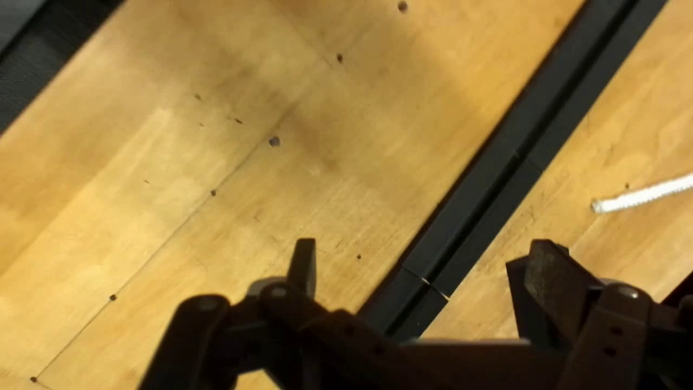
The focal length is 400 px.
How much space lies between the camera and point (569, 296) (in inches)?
5.12

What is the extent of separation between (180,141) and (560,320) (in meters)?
0.305

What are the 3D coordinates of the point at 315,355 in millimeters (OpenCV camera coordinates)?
(-7, 36, 91)

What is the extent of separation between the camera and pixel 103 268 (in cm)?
34.6

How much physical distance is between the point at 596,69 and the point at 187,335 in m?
0.426

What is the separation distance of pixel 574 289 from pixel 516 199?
282 mm

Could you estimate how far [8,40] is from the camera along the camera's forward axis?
0.396m

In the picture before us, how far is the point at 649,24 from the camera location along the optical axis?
1.251 ft

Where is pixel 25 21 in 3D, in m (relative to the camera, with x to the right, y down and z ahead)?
(-0.320, -0.174, 0.395)

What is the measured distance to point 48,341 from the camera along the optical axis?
35.1 cm

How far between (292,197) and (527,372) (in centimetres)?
29.0

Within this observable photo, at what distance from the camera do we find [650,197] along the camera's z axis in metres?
0.420

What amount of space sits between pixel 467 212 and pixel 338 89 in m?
0.171

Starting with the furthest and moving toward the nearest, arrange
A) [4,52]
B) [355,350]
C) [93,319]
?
1. [4,52]
2. [93,319]
3. [355,350]

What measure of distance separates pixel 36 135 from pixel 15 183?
43 millimetres

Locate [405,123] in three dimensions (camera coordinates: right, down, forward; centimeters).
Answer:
(5.2, -6.7, 36.3)

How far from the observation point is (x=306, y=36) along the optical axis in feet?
1.094

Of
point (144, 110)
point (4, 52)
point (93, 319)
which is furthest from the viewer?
point (4, 52)

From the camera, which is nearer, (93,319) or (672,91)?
(93,319)

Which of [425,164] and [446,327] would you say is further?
[446,327]

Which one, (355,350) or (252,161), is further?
(252,161)

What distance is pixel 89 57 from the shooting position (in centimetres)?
31.1

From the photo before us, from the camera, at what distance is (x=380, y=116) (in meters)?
0.358
